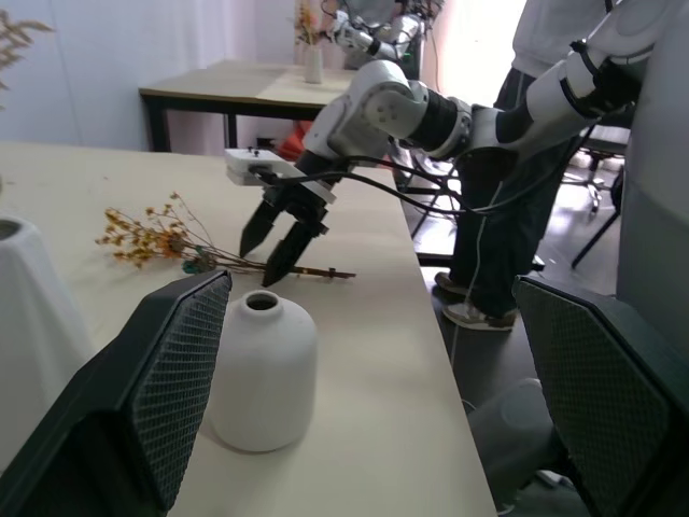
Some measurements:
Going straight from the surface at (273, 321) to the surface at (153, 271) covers 241 mm.
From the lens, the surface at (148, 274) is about 425 mm away.
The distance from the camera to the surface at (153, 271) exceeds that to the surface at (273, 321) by 184 mm.
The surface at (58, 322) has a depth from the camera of 219 mm.
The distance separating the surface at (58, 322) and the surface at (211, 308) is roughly 178 mm.
